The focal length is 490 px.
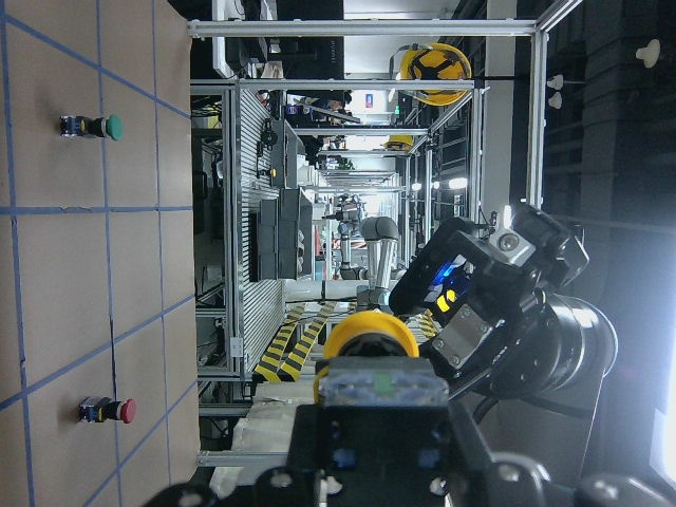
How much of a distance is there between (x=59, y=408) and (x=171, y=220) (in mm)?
549

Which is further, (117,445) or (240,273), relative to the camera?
(240,273)

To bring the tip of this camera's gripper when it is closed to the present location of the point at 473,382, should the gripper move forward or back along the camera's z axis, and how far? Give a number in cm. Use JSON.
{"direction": "forward", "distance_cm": 9.6}

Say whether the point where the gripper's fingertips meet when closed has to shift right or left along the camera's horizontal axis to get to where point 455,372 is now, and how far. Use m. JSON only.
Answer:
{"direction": "right", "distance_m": 0.047}

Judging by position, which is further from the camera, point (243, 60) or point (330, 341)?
point (243, 60)

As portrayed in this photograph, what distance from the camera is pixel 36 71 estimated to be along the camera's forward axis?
26.22 inches

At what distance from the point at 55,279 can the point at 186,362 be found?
24.88 inches

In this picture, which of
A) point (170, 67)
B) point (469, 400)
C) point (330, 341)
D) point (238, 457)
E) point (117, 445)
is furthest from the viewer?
point (238, 457)

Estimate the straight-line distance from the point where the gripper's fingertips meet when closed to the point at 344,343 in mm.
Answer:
33

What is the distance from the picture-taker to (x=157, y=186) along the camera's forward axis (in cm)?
108.8

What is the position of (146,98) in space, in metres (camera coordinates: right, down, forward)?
(-0.408, -0.329, 1.026)

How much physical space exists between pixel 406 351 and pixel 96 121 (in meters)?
0.719

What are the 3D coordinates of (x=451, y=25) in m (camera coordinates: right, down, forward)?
(0.276, -0.574, 1.223)

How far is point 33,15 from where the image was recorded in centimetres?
65.4

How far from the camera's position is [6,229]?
24.15 inches

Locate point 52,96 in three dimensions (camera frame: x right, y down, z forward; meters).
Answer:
(-0.415, -0.228, 0.702)

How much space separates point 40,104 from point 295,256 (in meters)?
1.562

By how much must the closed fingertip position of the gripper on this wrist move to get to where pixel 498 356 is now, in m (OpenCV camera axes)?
(0.072, -0.003, 0.102)

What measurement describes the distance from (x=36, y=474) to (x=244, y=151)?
5.029ft

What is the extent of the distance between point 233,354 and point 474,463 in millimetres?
2014

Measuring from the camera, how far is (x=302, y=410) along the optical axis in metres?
0.139

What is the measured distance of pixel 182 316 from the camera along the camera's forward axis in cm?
125.4

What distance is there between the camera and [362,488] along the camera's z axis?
0.113m

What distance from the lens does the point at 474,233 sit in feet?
1.097

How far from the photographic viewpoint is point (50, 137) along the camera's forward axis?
697 mm

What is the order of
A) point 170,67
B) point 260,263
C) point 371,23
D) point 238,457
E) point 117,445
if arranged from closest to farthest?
point 117,445
point 170,67
point 371,23
point 238,457
point 260,263

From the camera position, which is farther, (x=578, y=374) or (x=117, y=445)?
(x=117, y=445)
